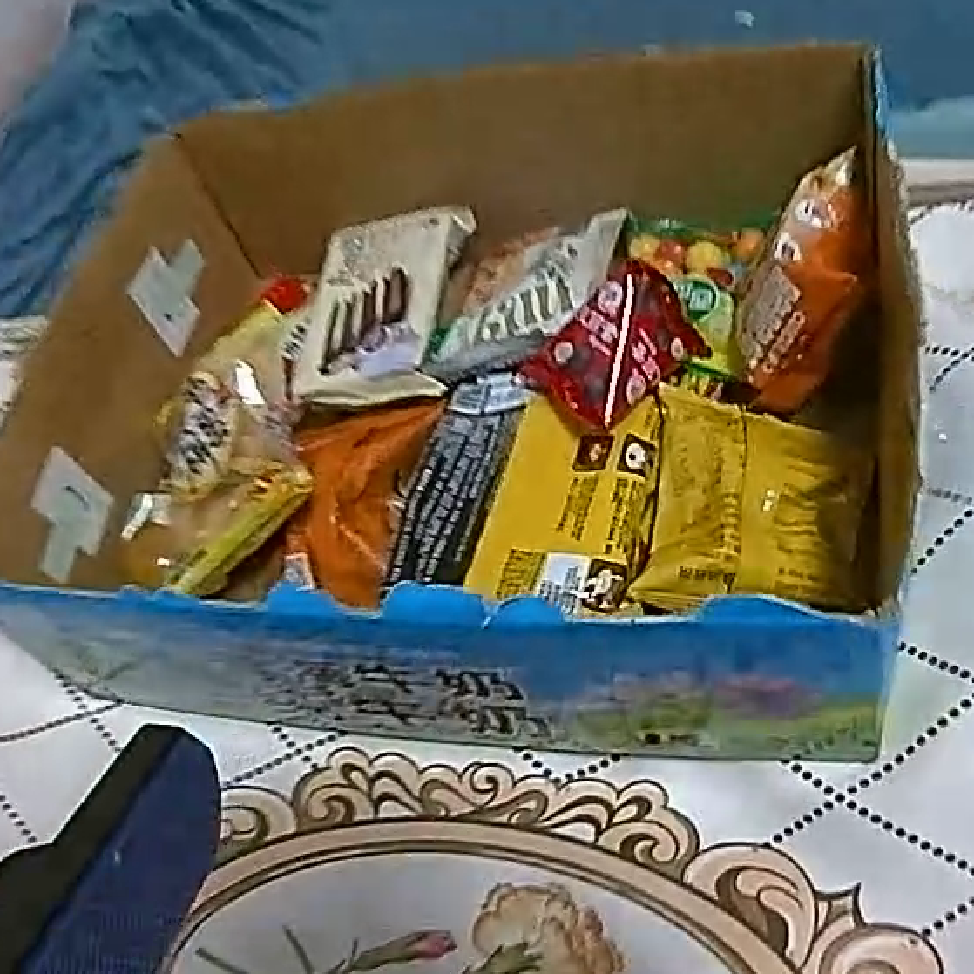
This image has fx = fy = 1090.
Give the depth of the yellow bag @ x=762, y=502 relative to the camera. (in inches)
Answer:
15.3 in
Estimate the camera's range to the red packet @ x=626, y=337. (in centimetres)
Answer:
42.2 cm
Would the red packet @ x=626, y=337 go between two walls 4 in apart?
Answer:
yes
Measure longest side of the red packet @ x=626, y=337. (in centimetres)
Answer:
6.6 cm
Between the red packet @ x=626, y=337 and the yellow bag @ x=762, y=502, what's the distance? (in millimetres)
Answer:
86 mm
